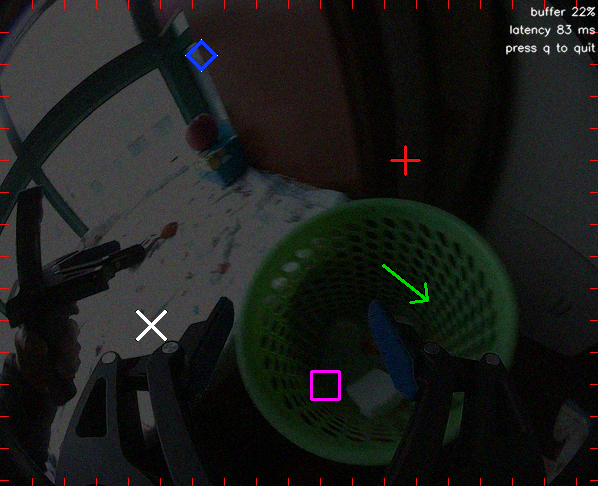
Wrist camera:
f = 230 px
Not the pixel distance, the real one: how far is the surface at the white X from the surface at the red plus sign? 54.1 centimetres
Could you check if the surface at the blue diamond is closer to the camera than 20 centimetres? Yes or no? no
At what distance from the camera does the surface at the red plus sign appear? 38.4 centimetres
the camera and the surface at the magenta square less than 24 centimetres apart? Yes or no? no
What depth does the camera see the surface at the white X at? 30.8 centimetres
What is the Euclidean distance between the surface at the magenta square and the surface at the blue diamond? 61.8 centimetres
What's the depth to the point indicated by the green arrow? 30.9 centimetres
